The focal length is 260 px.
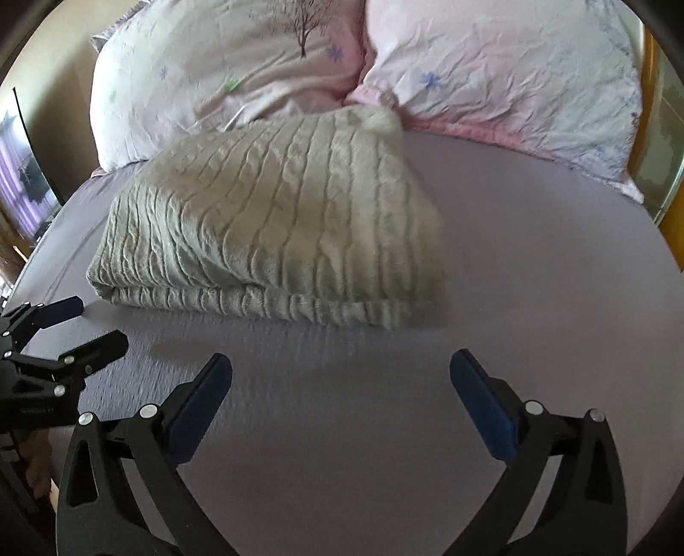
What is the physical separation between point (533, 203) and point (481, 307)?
14.6 centimetres

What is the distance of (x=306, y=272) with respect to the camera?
0.323 feet

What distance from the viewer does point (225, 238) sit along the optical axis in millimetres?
99

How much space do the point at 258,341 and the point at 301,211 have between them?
71mm

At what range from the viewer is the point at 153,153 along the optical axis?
0.308m

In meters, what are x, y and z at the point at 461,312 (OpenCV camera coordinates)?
(0.067, 0.019, 0.135)

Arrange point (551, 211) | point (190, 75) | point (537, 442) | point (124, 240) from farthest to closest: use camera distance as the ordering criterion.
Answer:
point (190, 75) → point (551, 211) → point (124, 240) → point (537, 442)

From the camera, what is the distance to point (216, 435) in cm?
10.1

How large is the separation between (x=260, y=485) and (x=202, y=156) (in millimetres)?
186

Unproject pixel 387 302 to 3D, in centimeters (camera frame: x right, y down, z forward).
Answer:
(2.0, 1.1, 11.5)

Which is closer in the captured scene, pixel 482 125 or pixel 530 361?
pixel 530 361

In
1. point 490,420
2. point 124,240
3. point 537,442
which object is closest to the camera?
point 537,442

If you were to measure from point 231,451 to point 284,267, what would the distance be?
9.1cm

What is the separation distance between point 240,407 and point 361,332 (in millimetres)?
72

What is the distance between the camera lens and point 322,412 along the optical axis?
109 mm

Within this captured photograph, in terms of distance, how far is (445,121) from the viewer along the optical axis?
0.268 metres

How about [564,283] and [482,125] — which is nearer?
[564,283]

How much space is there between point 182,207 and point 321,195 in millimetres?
66

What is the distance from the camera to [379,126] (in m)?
0.161

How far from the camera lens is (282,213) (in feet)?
0.364

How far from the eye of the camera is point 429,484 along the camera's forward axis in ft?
0.274

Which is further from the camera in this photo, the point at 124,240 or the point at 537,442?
the point at 124,240

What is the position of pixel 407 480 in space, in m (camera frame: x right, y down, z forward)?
(0.029, 0.088, 0.086)
